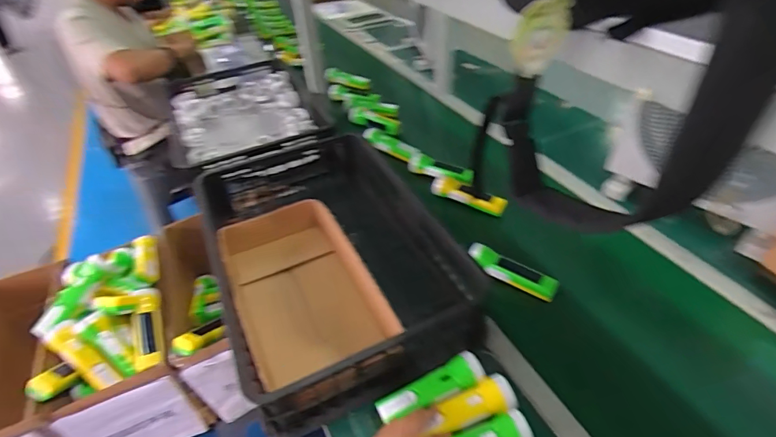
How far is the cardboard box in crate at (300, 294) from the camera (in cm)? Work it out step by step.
Endpoints: (268, 212), (336, 363)
True size ≈ 31.8 cm
Apparent size = √((336 - 268)² + (363 - 212)²) = 166 px
Focal length ≈ 420 px
Depth = focal length × true size / apparent size = 420 × 31.8 / 166 = 80.5 cm
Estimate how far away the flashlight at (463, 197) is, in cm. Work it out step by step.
Endpoints: (431, 182), (505, 209)
True size ≈ 18.9 cm
Apparent size = √((505 - 431)² + (209 - 182)²) = 79 px
Depth = focal length × true size / apparent size = 420 × 18.9 / 79 = 100.5 cm
